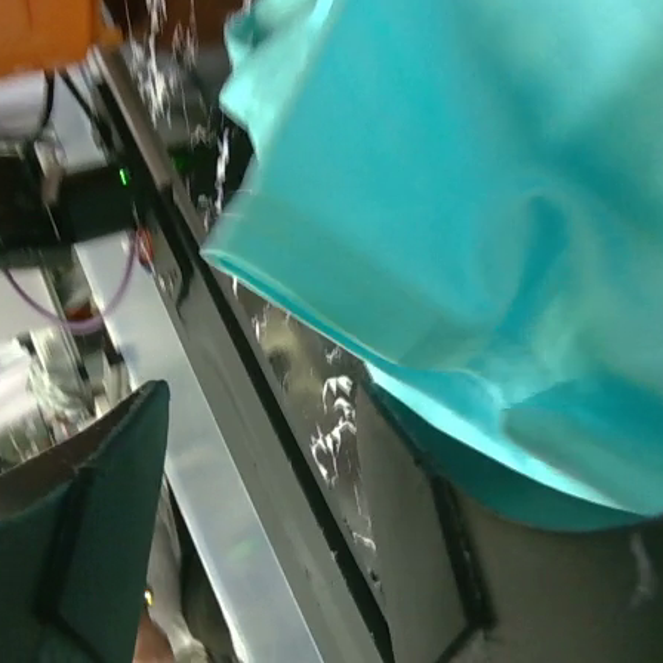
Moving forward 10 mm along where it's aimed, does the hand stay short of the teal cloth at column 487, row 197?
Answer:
yes
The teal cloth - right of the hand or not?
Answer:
yes
